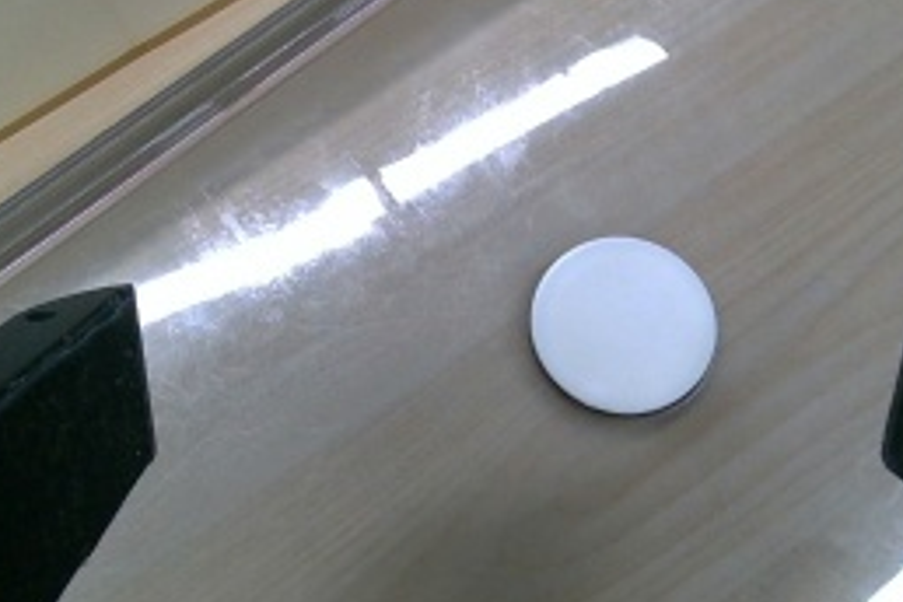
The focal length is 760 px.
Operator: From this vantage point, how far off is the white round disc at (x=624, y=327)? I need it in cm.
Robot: About 14.6 cm.
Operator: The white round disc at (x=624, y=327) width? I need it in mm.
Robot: Approximately 36 mm.
